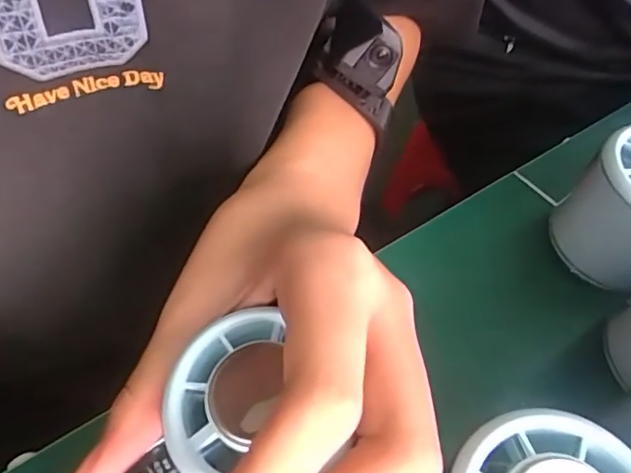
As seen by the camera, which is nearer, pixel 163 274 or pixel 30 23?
pixel 30 23

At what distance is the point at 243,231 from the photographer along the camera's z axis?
0.649 ft

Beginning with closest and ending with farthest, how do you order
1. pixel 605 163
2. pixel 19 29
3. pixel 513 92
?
1. pixel 19 29
2. pixel 605 163
3. pixel 513 92

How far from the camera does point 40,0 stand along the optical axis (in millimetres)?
199

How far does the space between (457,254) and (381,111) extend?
0.13 meters

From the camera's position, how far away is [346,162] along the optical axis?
27.0 centimetres

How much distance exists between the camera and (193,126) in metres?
0.25

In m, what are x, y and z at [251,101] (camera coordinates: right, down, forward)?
(-0.029, -0.061, 0.246)

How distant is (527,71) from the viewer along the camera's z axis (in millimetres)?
556

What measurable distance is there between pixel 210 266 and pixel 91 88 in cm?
10.3

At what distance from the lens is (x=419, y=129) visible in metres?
0.57

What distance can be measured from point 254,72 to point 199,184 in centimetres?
5.8

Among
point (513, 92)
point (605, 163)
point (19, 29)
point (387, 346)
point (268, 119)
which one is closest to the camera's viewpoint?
point (387, 346)

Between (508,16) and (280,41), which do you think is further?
(508,16)

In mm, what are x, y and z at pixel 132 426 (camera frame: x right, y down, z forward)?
(-54, 56, 160)

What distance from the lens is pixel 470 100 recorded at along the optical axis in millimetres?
609

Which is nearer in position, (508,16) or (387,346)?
(387,346)

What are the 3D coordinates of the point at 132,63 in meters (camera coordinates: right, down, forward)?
(-0.078, -0.074, 0.233)

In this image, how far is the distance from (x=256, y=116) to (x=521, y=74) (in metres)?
0.41

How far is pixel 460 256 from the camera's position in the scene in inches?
15.11

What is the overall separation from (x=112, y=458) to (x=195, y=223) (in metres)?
0.13

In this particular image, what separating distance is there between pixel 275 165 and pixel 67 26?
9.7cm

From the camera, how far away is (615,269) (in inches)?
9.80
